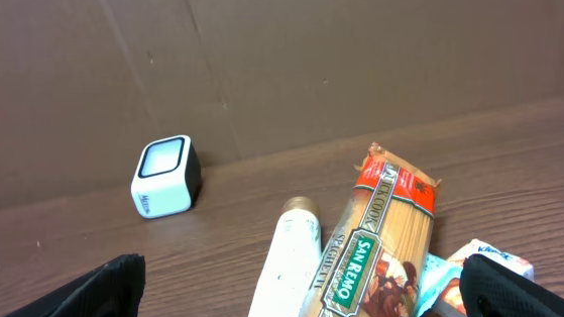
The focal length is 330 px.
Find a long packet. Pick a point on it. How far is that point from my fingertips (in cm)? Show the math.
Where the fingertips would meet: pixel (299, 273), depth ≈ 9.5 cm
Long packet: pixel (359, 302), depth ≈ 22.8 cm
Ahead = object depth - fingertip depth = 22.8 - 9.5 = 13.3 cm
Right of the fingertips ≈ 4.2 cm
Down from the fingertips ≈ 7.0 cm
Total distance = √(ahead² + right² + down²) = √(13.3² + 4.2² + 7.0²) = 15.6 cm
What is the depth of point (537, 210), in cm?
34.5
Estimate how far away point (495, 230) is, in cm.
33.5
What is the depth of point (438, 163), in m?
0.474
